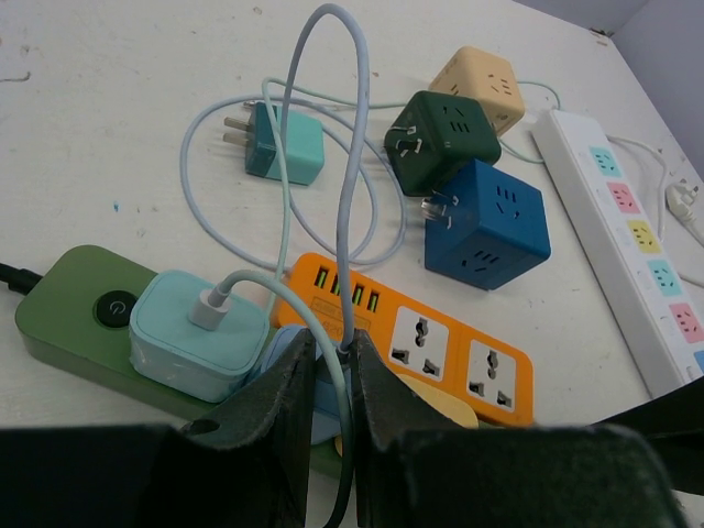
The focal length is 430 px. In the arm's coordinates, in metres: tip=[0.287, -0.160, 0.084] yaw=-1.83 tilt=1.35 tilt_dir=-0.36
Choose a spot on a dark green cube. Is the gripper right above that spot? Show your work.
Dark green cube: at (443, 131)
Where the gripper would land: (272, 388)
Offset right in the image ≈ 0.087 m
Offset up in the image ≈ 0.165 m
Image right, in the arm's axes = (cos(yaw), sin(yaw)) = (cos(-1.83), sin(-1.83)) = (-0.256, -0.967)
Image up, in the arm's axes = (-sin(yaw), cos(yaw)) = (0.967, -0.256)
Move = offset right × image right + offset up × image up = 0.087 × (-0.256, -0.967) + 0.165 × (0.967, -0.256) = (0.137, -0.126) m
Goal = tip + move = (0.287, -0.160) + (0.137, -0.126) = (0.424, -0.286) m
Length of the move = √(0.137² + (-0.126)²) = 0.186 m
Lined up (within 0.02 m)? 0.186 ≥ 0.02, so no
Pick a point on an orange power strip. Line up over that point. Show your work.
Orange power strip: at (426, 345)
Where the gripper would land: (272, 388)
Offset right in the image ≈ 0.074 m
Offset up in the image ≈ 0.024 m
Image right, in the arm's axes = (cos(yaw), sin(yaw)) = (cos(-1.83), sin(-1.83)) = (-0.256, -0.967)
Image up, in the arm's axes = (-sin(yaw), cos(yaw)) = (0.967, -0.256)
Move = offset right × image right + offset up × image up = 0.074 × (-0.256, -0.967) + 0.024 × (0.967, -0.256) = (0.004, -0.078) m
Goal = tip + move = (0.287, -0.160) + (0.004, -0.078) = (0.291, -0.238) m
Length of the move = √(0.004² + (-0.078)²) = 0.078 m
Already lined up (within 0.02 m)? 0.078 ≥ 0.02, so no
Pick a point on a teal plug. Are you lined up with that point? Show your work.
Teal plug: at (304, 138)
Where the gripper would land: (272, 388)
Offset right in the image ≈ 0.001 m
Offset up in the image ≈ 0.149 m
Image right, in the arm's axes = (cos(yaw), sin(yaw)) = (cos(-1.83), sin(-1.83)) = (-0.256, -0.967)
Image up, in the arm's axes = (-sin(yaw), cos(yaw)) = (0.967, -0.256)
Move = offset right × image right + offset up × image up = 0.001 × (-0.256, -0.967) + 0.149 × (0.967, -0.256) = (0.144, -0.039) m
Goal = tip + move = (0.287, -0.160) + (0.144, -0.039) = (0.431, -0.199) m
Length of the move = √(0.144² + (-0.039)²) = 0.149 m
Lined up (within 0.02 m)? 0.149 ≥ 0.02, so no
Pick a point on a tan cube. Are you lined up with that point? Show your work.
Tan cube: at (475, 74)
Where the gripper would land: (272, 388)
Offset right in the image ≈ 0.127 m
Offset up in the image ≈ 0.243 m
Image right, in the arm's axes = (cos(yaw), sin(yaw)) = (cos(-1.83), sin(-1.83)) = (-0.256, -0.967)
Image up, in the arm's axes = (-sin(yaw), cos(yaw)) = (0.967, -0.256)
Move = offset right × image right + offset up × image up = 0.127 × (-0.256, -0.967) + 0.243 × (0.967, -0.256) = (0.202, -0.185) m
Goal = tip + move = (0.287, -0.160) + (0.202, -0.185) = (0.489, -0.345) m
Length of the move = √(0.202² + (-0.185)²) = 0.274 m
Lined up (within 0.02 m)? 0.274 ≥ 0.02, so no
